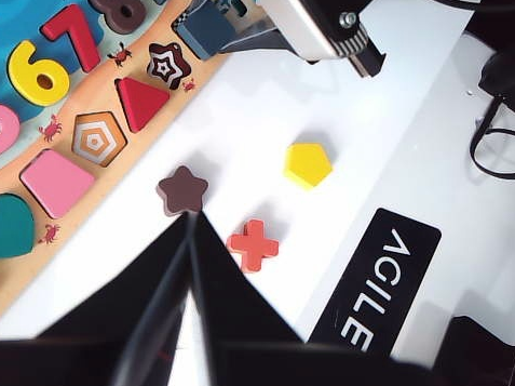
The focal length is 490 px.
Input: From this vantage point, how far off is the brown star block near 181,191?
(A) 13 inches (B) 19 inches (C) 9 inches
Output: A
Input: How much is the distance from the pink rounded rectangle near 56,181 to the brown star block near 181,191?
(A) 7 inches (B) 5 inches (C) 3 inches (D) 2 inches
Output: C
